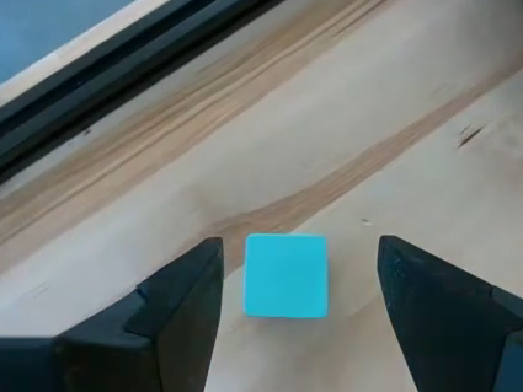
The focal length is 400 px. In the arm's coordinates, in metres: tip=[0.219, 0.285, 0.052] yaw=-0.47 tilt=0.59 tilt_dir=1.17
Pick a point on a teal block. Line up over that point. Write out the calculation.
Teal block: pixel (284, 289)
Going straight down, the gripper lands at: (303, 263)
Gap right in the image ≈ -0.007 m
Gap up in the image ≈ -0.009 m
Image right, in the arm's axes = (cos(yaw), sin(yaw)) = (cos(-0.47), sin(-0.47)) = (0.892, -0.453)
Image up, in the arm's axes = (-sin(yaw), cos(yaw)) = (0.453, 0.892)
Move = gap right × image right + gap up × image up = -0.007 × (0.892, -0.453) + (-0.009) × (0.453, 0.892) = (-0.010, -0.005) m
Target = tip + move = (0.219, 0.285) + (-0.010, -0.005) = (0.209, 0.280) m
Length of the move = √((-0.010)² + (-0.005)²) = 0.011 m
Lined up before moving (within 0.02 m)? 0.011 < 0.02, so yes
